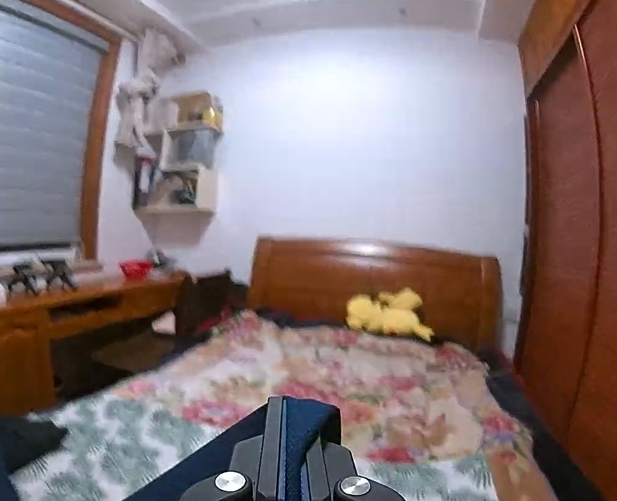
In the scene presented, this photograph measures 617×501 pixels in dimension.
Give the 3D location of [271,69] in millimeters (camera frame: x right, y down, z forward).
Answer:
(-240, -1290, 2444)

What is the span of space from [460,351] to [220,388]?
47.11 inches

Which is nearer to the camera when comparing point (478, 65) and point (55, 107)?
point (55, 107)

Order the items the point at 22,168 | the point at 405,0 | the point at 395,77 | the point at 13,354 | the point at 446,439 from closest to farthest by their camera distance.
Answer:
the point at 446,439
the point at 13,354
the point at 22,168
the point at 405,0
the point at 395,77

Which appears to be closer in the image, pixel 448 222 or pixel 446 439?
pixel 446 439

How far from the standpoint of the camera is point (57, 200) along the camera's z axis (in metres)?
1.83

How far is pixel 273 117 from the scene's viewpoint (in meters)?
2.44

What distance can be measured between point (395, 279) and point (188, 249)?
1.44 m

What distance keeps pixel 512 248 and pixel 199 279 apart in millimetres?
1771

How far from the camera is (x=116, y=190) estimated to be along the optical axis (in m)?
2.24

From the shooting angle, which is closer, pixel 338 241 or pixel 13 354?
pixel 13 354

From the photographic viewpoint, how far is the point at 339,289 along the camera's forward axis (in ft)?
7.10

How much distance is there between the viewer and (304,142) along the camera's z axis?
238.1 cm

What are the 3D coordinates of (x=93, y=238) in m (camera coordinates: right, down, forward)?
(-1.315, -0.115, 2.058)

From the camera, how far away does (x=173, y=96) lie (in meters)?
2.52

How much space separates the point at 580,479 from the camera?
1.843ft

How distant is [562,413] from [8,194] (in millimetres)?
2622

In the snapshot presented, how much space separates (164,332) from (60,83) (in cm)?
164.9

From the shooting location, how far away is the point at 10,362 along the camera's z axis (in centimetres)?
109.4

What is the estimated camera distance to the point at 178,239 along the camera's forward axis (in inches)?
102.48

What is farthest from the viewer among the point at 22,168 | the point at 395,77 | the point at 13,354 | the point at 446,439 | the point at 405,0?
the point at 395,77

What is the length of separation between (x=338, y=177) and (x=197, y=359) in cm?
139.4

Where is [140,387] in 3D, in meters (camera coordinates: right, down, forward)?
(-0.580, 0.459, 1.142)
